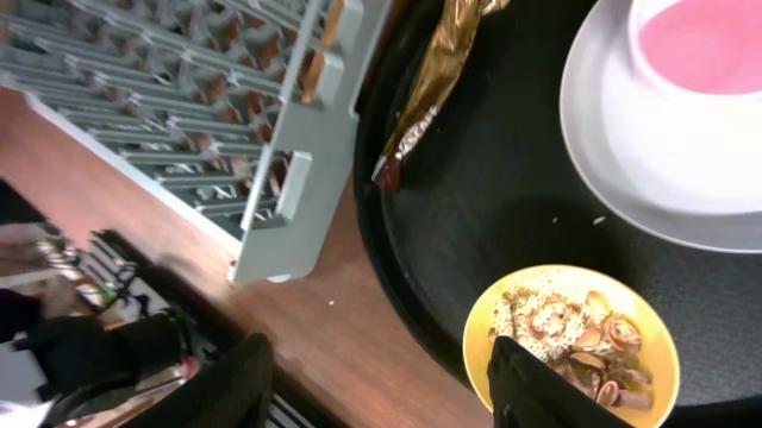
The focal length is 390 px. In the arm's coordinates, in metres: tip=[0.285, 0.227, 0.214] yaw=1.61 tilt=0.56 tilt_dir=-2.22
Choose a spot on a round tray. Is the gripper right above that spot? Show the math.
Round tray: at (493, 213)
Spot straight below the gripper: (506, 239)
Gap right in the picture ≈ -0.010 m
Gap up in the picture ≈ 0.019 m
Picture right, in the arm's axes = (cos(yaw), sin(yaw)) = (cos(1.61), sin(1.61)) = (-0.039, 0.999)
Picture up, in the arm's axes = (-sin(yaw), cos(yaw)) = (-0.999, -0.039)
Move = gap right × picture right + gap up × picture up = -0.010 × (-0.039, 0.999) + 0.019 × (-0.999, -0.039) = (-0.019, -0.011) m
Target = tip + move = (0.285, 0.227) + (-0.019, -0.011) = (0.266, 0.216) m
Length of the move = √((-0.019)² + (-0.011)²) = 0.022 m
Lined up (within 0.02 m)? 0.022 ≥ 0.02, so no
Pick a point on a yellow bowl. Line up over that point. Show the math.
Yellow bowl: at (578, 279)
Spot straight below the gripper: (506, 239)
Gap right in the picture ≈ 0.049 m
Gap up in the picture ≈ -0.022 m
Picture right, in the arm's axes = (cos(yaw), sin(yaw)) = (cos(1.61), sin(1.61)) = (-0.039, 0.999)
Picture up, in the arm's axes = (-sin(yaw), cos(yaw)) = (-0.999, -0.039)
Move = gap right × picture right + gap up × picture up = 0.049 × (-0.039, 0.999) + (-0.022) × (-0.999, -0.039) = (0.020, 0.050) m
Target = tip + move = (0.285, 0.227) + (0.020, 0.050) = (0.305, 0.277) m
Length of the move = √(0.020² + 0.050²) = 0.054 m
Lined up before the move (within 0.02 m)? 0.054 ≥ 0.02, so no
